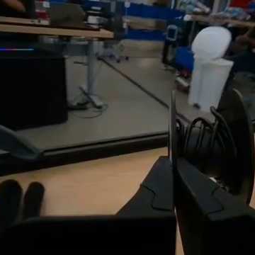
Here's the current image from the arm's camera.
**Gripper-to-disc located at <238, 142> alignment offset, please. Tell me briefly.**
The move is 38 millimeters right and 3 millimeters up.

